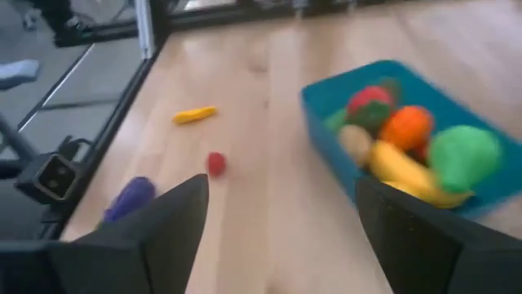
Looking at the image, is the purple toy eggplant situated on the gripper's left or right? -> Left
Along the tool's pointing axis, how far past the tip is the purple toy eggplant? Report lengths in cm. -> 16 centimetres
Operator here: in the gripper camera, should I jog up or down to aim at the purple toy eggplant? -> Down
